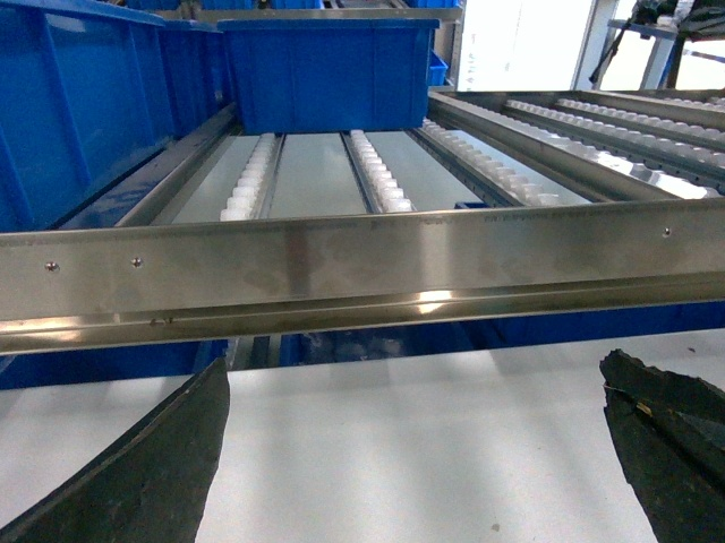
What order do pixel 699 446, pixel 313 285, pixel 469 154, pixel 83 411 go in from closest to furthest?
pixel 699 446
pixel 313 285
pixel 83 411
pixel 469 154

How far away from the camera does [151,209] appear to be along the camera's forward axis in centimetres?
37.5

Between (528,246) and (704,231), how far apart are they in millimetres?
150

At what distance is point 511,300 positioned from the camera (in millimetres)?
390

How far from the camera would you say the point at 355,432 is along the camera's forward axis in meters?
0.387

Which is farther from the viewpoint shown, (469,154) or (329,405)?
(469,154)

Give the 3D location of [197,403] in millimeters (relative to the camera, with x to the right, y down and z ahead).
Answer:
(-33, 23, 87)

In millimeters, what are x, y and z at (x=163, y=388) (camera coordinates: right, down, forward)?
(-191, 97, 420)

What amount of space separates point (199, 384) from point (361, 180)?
492mm

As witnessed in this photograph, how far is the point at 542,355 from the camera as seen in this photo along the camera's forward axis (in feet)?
1.526

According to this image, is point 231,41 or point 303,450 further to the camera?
point 231,41

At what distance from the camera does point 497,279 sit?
36.6 cm

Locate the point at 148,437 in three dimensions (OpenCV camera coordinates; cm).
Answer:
(-3.7, 2.5, 7.5)

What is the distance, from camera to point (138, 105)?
558 mm

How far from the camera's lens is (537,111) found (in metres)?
1.057

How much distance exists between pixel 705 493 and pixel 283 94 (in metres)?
0.787

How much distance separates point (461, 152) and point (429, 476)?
1.562 feet

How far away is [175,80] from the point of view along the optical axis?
700 mm

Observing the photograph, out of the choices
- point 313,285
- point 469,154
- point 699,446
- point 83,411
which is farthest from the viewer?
point 469,154

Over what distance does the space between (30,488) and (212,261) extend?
0.224 meters

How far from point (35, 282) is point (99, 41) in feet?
0.940

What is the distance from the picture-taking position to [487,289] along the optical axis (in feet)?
1.250

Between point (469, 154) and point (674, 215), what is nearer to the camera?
point (674, 215)
